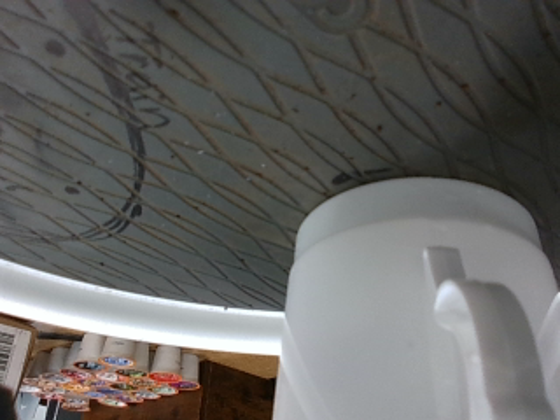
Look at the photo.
What depth does the camera see the surface at (401, 53) at? Roughly is fine. 10 cm.
Range to the surface at (494, 147)? Roughly is fine. 12 cm.
How far away from the viewer does the surface at (342, 28) sit? Roughly is fine. 9 cm.
Report the depth value at the surface at (35, 258). Roughly is fine. 17 cm.
The surface at (272, 373) is how far from the camera? Roughly is fine. 91 cm.
